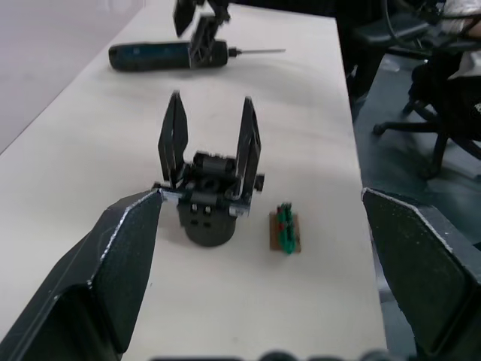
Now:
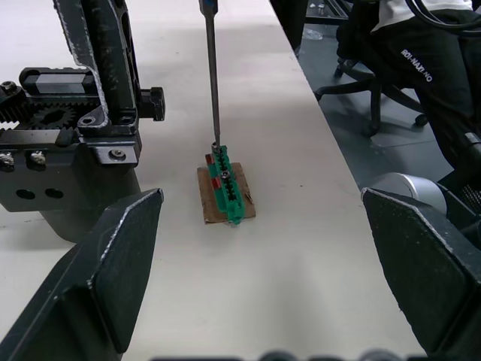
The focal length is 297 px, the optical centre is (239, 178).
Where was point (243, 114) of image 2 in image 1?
[305, 178]
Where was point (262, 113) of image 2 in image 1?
[319, 179]
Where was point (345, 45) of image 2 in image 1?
[419, 86]
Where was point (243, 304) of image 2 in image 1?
[285, 301]
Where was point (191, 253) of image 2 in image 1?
[260, 265]
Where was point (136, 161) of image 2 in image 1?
[247, 216]
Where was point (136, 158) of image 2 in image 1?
[247, 214]
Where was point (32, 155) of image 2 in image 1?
[206, 208]
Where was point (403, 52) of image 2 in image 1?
[477, 105]
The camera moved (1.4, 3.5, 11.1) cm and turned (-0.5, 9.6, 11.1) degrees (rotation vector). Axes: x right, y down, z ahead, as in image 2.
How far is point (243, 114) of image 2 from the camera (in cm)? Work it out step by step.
Match in image 1: (305, 178)
Lens distortion: small
Corrected for the turn = (305, 178) rotated by (0.5, -9.6, -11.1) degrees = (253, 168)
Shift in y = 168 - 114 = 54 px
Pixels from centre = 168 - 178 = -10 px
Depth = (focal length * move down - pixels from centre * move ahead) / shift = (297 * 3.5 - (-10) * 11.1) / 54 = (1039.5 - (-111)) / 54 = 1150.5 / 54 = 21.3 cm
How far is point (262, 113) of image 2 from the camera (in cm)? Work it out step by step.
Match in image 1: (319, 179)
Lens distortion: small
Corrected for the turn = (319, 179) rotated by (0.5, -9.6, -11.1) degrees = (266, 166)
Shift in y = 166 - 113 = 53 px
Pixels from centre = 166 - 178 = -12 px
Depth = (focal length * move down - pixels from centre * move ahead) / shift = (297 * 3.5 - (-12) * 11.1) / 53 = (1039.5 - (-133.2)) / 53 = 1172.7 / 53 = 22.1 cm
